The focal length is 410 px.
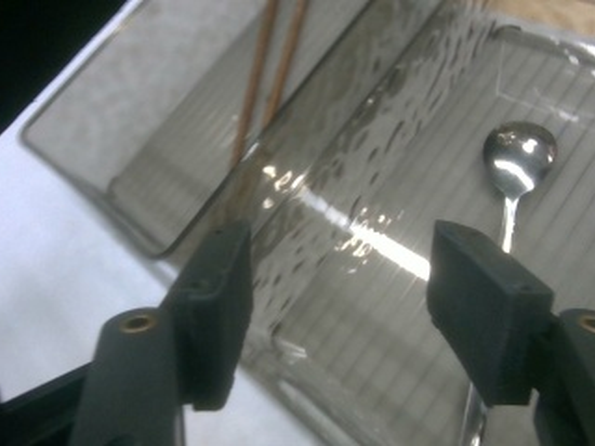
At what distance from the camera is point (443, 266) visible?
0.092 meters

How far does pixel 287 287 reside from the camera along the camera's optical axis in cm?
23.3

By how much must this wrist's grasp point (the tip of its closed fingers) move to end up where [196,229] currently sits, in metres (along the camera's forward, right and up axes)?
(0.074, -0.057, 0.004)

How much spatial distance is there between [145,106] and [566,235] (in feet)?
0.955

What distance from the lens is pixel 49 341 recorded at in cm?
27.8

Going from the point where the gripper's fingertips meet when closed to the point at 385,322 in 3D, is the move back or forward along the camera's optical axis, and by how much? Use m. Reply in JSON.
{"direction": "forward", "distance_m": 0.104}

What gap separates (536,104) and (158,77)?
0.851 ft

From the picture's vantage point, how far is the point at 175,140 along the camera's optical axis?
0.315 m

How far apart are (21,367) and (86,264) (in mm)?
79

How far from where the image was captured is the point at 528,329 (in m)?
0.068

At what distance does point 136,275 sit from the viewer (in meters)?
0.278

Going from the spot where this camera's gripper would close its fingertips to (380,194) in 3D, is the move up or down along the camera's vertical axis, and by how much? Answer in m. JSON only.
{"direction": "up", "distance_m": 0.024}

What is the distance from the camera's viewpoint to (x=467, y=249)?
83mm

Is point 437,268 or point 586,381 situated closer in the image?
point 586,381

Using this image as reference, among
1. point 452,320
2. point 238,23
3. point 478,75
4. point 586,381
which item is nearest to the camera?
point 586,381

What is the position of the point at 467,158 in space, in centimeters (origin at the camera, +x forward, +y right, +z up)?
(23.7, 10.1, 3.8)

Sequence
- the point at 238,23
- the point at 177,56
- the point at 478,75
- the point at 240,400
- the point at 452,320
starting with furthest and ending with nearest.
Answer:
the point at 238,23 → the point at 177,56 → the point at 478,75 → the point at 240,400 → the point at 452,320

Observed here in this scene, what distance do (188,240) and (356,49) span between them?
0.432 feet

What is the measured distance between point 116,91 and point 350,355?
0.779 ft

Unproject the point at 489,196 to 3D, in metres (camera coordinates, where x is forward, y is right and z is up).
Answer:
(0.225, 0.108, 0.015)

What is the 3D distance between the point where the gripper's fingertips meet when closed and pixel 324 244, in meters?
0.126

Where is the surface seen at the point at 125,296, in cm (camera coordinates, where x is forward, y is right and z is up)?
(27.4, -11.6, -5.0)

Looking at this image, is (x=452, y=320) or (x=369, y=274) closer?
(x=452, y=320)

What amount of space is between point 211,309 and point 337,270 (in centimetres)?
17.0

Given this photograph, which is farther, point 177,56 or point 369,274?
point 177,56

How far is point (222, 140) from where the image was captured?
0.987ft

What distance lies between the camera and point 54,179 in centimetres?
34.0
